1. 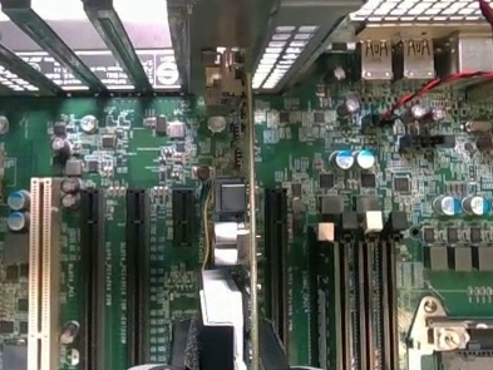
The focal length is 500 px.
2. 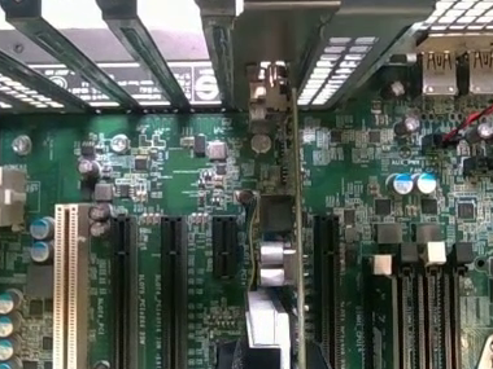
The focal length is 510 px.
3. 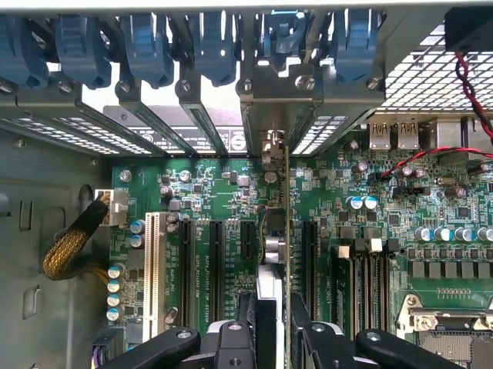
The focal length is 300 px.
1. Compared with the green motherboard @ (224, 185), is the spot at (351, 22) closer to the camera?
yes
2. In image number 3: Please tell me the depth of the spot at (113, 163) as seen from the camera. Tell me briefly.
0.21 metres.
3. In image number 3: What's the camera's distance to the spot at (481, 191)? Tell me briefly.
The camera is 0.20 metres from the spot at (481, 191).
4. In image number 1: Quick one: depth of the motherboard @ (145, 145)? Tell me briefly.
About 0.22 metres.
